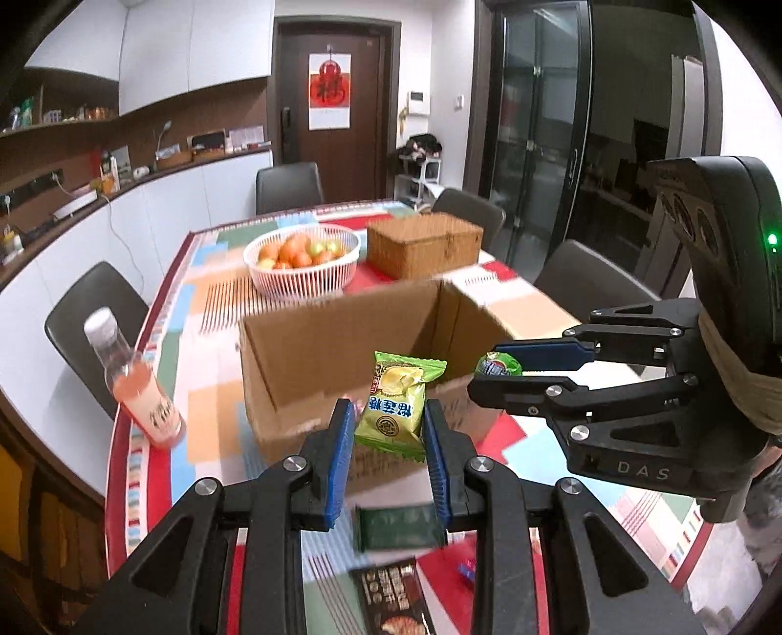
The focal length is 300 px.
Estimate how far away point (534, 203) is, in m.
1.524
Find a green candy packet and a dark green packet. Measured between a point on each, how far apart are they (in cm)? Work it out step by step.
Green candy packet: pixel (397, 401), depth ~ 12.0 cm
Dark green packet: pixel (399, 525), depth ~ 25.5 cm
Difference in the image plane ~ 16.5 cm
Depth difference = 25.5 - 12.0 = 13.5 cm
Straight-line distance = sqrt(difference in the image plane**2 + depth difference**2) = sqrt(16.5**2 + 13.5**2) = 21.3 cm
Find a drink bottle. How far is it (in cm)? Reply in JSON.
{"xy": [135, 381], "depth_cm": 24.1}
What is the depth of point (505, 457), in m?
0.325
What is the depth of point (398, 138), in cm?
206.0
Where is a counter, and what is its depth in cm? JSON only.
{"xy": [215, 430], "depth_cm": 33.5}
